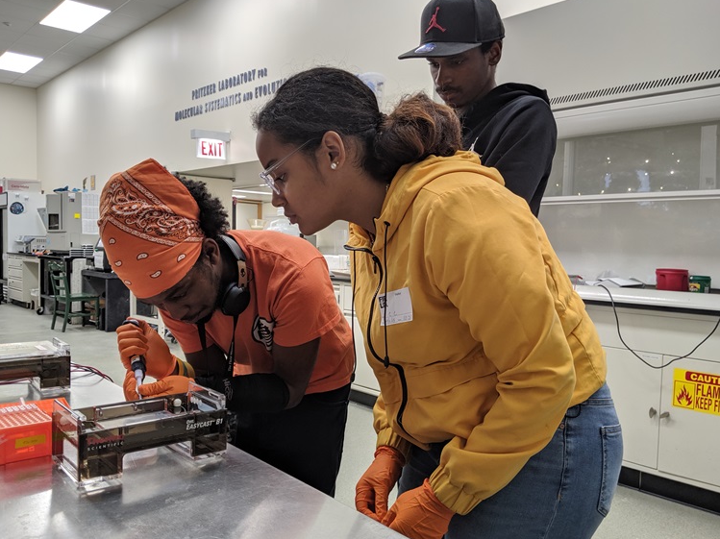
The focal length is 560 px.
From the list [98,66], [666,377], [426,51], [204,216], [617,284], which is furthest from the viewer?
[98,66]

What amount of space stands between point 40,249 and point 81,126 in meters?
1.98

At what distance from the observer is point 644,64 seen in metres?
2.48

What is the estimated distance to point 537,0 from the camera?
3145mm

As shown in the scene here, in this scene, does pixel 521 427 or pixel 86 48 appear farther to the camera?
pixel 86 48

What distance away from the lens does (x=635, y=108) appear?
2574 mm

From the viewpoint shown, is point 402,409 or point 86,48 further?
point 86,48

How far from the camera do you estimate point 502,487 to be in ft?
2.53

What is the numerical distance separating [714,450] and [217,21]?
5521 mm

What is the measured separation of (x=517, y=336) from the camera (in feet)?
2.26

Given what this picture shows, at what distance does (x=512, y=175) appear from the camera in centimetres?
133

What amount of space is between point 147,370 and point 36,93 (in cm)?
1046

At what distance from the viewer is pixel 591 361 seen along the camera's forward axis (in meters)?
0.81

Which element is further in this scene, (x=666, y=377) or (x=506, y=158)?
(x=666, y=377)

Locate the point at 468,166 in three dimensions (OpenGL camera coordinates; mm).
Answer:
(149, 141, -772)

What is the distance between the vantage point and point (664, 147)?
2.91 m

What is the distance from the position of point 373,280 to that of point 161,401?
0.44 meters

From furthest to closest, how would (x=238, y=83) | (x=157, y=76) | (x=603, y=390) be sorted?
1. (x=157, y=76)
2. (x=238, y=83)
3. (x=603, y=390)

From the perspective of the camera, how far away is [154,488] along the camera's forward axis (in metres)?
0.83

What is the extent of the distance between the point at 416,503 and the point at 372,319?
28 cm

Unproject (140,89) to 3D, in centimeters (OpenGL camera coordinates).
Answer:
(-271, 222, -690)

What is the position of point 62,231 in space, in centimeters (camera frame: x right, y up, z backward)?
(-379, 49, -705)

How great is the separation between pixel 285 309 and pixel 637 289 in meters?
2.08
